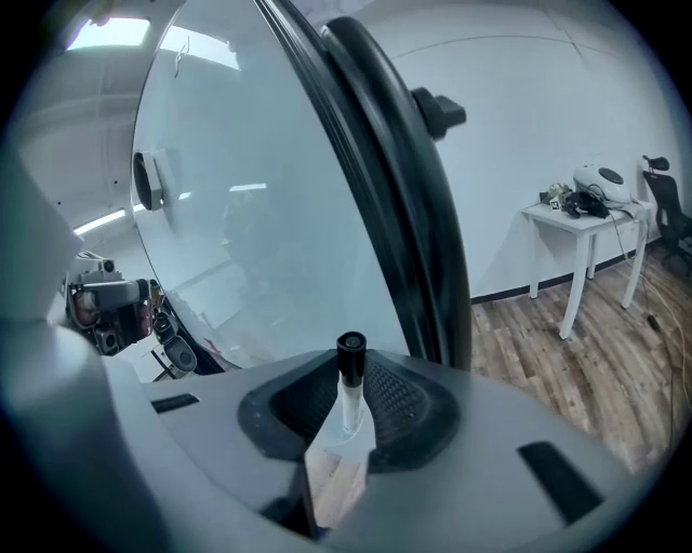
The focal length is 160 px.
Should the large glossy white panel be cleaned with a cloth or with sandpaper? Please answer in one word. Cloth
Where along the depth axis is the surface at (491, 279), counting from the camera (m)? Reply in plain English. I'd say 1.115 meters.
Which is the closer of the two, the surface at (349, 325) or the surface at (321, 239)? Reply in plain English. the surface at (321, 239)
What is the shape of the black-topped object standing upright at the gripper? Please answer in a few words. A slender cylinder
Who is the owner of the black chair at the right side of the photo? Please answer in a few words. The photo cannot show that.
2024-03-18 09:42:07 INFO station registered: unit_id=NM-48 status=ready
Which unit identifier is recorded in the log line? The recorded unit identifier is NM-48.
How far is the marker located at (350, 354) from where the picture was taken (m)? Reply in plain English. Somewhere near 0.096 meters.
